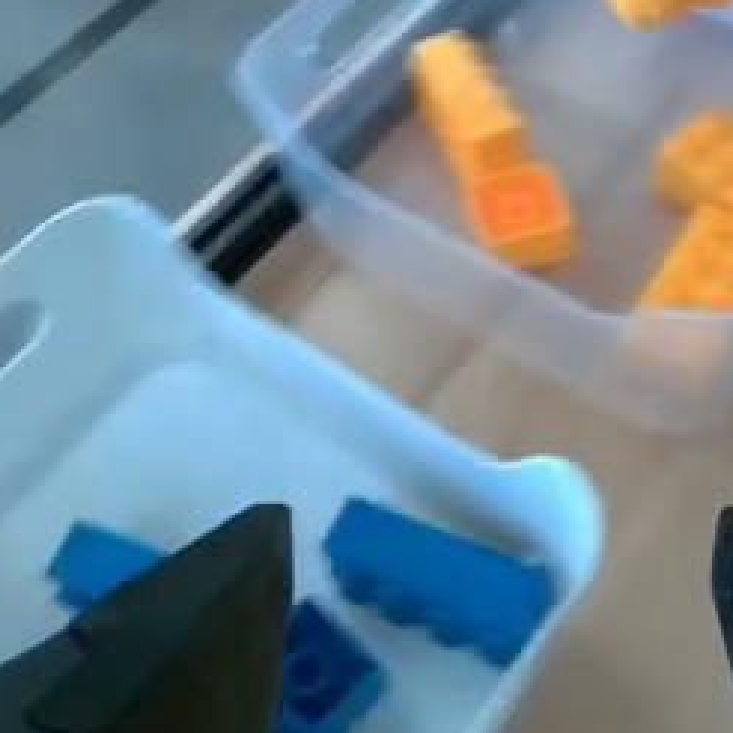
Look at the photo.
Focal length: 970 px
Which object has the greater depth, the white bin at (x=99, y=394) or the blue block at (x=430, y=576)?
The white bin is the more distant one.

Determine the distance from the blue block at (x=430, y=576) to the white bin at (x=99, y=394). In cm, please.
I get 14.6 centimeters.

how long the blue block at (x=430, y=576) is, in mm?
I'd put the blue block at (x=430, y=576) at 65 millimeters.

